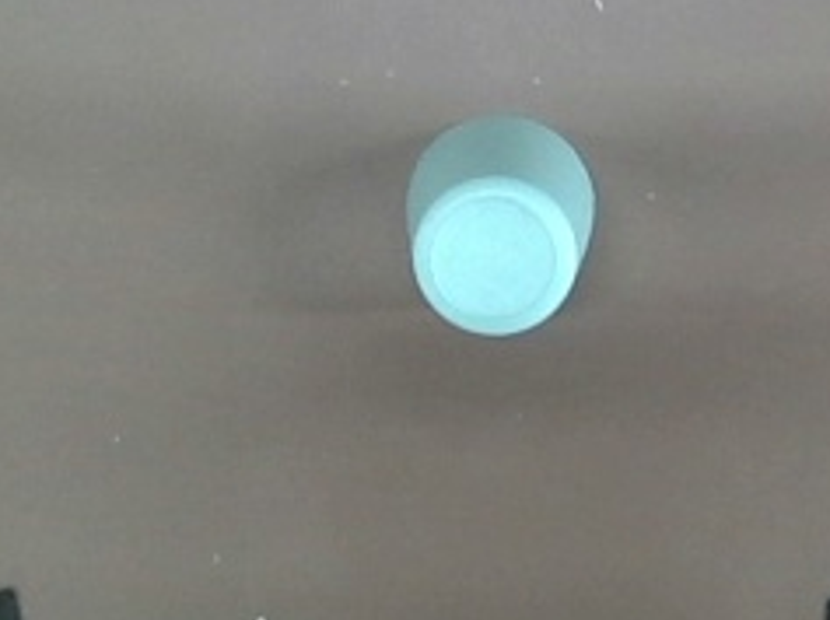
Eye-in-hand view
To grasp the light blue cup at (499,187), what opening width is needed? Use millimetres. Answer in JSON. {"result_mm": 64}
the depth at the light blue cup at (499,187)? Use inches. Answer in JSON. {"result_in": 18.2}
